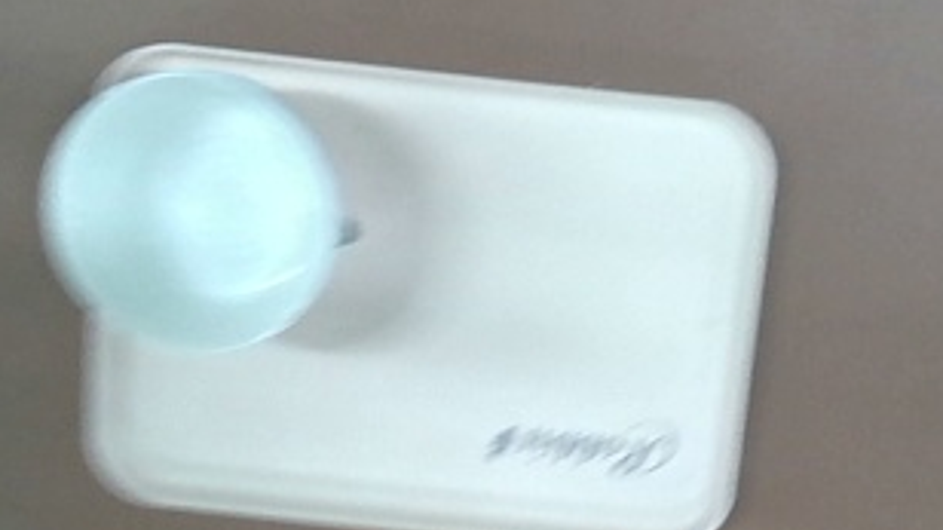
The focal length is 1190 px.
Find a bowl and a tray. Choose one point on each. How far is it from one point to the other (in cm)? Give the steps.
Bowl: pixel (191, 212), depth ≈ 53.2 cm
Tray: pixel (537, 326), depth ≈ 55.9 cm
Difference across the image ≈ 16.2 cm
Depth difference = 55.9 - 53.2 = 2.7 cm
Distance = √(difference across the image² + depth difference²) = √(16.2² + 2.7²) = 16.4 cm
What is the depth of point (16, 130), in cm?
54.1
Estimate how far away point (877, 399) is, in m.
0.569
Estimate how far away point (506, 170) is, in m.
0.544
